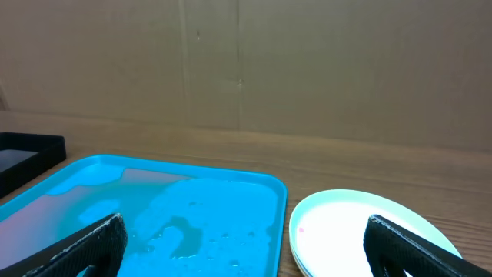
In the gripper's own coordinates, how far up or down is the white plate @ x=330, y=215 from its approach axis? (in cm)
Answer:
down 17.4 cm
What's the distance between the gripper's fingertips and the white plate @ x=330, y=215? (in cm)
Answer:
29.2 cm
